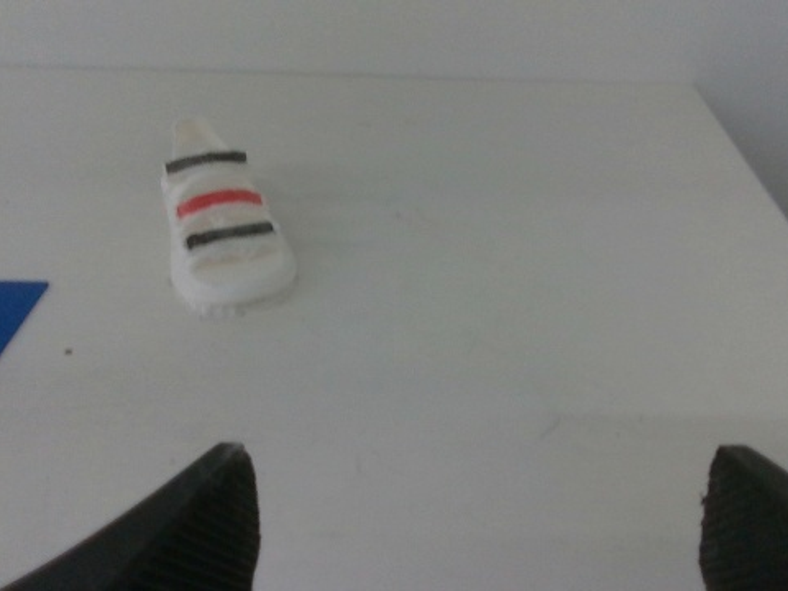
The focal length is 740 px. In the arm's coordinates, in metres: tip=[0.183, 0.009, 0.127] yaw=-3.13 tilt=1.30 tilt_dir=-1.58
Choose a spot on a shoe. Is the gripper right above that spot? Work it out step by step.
Shoe: pixel (225, 235)
Spot straight below the gripper: below the image
Offset right in the image ≈ -0.106 m
Offset up in the image ≈ 0.225 m
Image right, in the arm's axes = (cos(yaw), sin(yaw)) = (cos(-3.13), sin(-3.13)) = (-1.000, -0.012)
Image up, in the arm's axes = (-sin(yaw), cos(yaw)) = (0.012, -1.000)
Move = offset right × image right + offset up × image up = -0.106 × (-1.000, -0.012) + 0.225 × (0.012, -1.000) = (0.109, -0.224) m
Goal = tip + move = (0.183, 0.009) + (0.109, -0.224) = (0.292, -0.215) m
Length of the move = √(0.109² + (-0.224)²) = 0.249 m
Lined up (within 0.02 m)? 0.249 ≥ 0.02, so no
